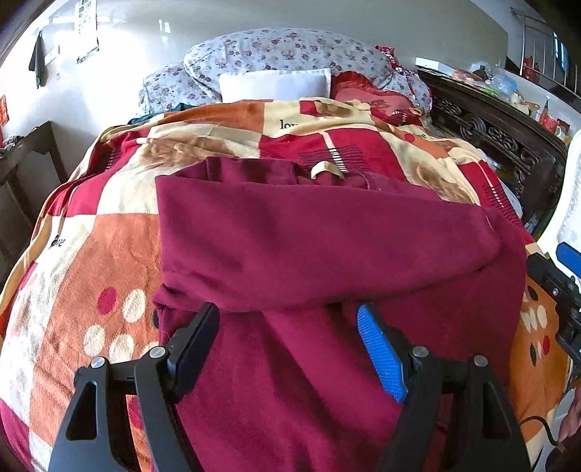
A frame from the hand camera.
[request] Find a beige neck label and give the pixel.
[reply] (325,169)
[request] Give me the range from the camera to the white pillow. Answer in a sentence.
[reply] The distance from the camera to the white pillow is 65.2 cm.
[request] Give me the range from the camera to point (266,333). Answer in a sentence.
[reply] Point (266,333) appears at a camera distance of 16.9 cm.
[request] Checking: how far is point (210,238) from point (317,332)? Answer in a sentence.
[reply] The distance from point (210,238) to point (317,332) is 12.6 cm.
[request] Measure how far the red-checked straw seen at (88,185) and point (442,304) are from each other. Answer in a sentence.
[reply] This photo doesn't show any red-checked straw.
